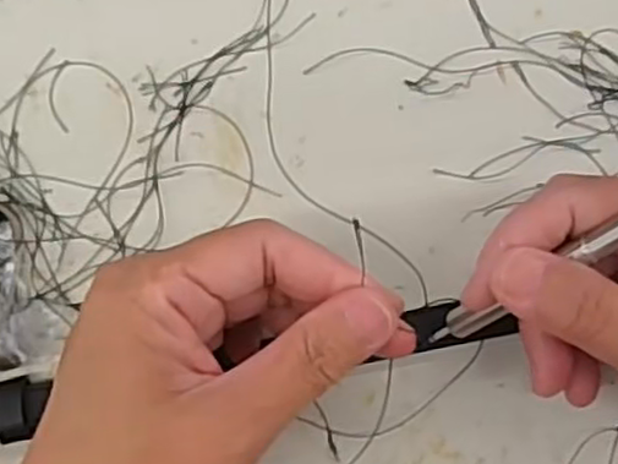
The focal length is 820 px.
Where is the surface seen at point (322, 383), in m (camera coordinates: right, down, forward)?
(0.004, 0.042, 0.229)

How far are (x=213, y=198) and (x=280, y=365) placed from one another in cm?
9.5

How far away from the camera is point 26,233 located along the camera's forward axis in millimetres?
303

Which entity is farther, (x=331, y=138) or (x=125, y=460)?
(x=331, y=138)

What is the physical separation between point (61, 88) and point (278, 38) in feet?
0.263

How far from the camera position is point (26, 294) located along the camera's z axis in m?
0.297

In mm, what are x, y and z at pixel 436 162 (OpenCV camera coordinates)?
(47, -26, 301)

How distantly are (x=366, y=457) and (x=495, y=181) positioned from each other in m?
0.110

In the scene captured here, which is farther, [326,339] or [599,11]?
[599,11]

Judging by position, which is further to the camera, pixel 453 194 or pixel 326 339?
pixel 453 194

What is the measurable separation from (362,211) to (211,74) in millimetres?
75

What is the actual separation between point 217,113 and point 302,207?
47 millimetres

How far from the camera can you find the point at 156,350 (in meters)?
0.220

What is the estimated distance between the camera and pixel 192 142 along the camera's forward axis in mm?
307

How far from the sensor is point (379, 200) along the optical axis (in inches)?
11.89

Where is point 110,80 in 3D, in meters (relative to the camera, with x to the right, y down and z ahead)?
(-0.071, -0.055, 0.310)

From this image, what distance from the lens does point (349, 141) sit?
30.5cm

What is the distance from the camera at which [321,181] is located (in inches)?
11.95

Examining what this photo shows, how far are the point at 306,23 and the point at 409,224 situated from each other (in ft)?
0.275

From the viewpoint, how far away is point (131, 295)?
0.729 feet

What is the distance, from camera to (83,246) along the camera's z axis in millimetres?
303
